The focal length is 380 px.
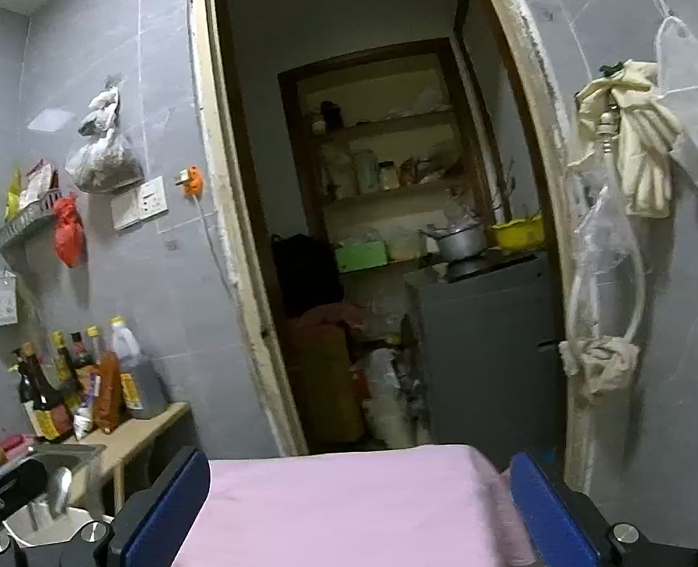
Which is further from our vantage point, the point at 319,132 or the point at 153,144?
the point at 319,132

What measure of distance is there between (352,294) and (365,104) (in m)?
1.083

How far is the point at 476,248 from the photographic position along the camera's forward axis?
4.495 feet

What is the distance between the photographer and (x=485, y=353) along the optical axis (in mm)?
1104

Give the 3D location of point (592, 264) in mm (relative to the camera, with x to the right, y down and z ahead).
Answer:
(417, -48, 566)

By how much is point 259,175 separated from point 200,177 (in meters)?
1.281

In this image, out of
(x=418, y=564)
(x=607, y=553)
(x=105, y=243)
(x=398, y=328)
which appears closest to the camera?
(x=607, y=553)

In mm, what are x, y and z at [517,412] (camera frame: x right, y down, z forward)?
(554, 409, 1117)

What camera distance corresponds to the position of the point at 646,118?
16.16 inches

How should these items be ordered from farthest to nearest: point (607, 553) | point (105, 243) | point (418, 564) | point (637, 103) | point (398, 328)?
point (398, 328) > point (105, 243) > point (637, 103) > point (418, 564) > point (607, 553)

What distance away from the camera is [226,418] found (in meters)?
0.858

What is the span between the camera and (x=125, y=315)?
866 mm

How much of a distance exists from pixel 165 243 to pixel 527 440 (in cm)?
124.9

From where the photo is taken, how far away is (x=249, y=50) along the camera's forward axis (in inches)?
76.29

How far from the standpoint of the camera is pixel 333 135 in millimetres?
2000

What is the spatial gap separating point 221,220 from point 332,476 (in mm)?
588

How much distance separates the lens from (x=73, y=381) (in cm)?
82.9

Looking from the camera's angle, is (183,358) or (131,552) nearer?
(131,552)

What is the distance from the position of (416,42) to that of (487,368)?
174.5 cm

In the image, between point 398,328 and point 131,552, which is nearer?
point 131,552

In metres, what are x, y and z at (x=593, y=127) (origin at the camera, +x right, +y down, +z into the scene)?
(0.423, -0.297, 0.538)

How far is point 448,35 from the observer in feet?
5.758

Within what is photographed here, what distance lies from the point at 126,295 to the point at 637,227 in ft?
3.679
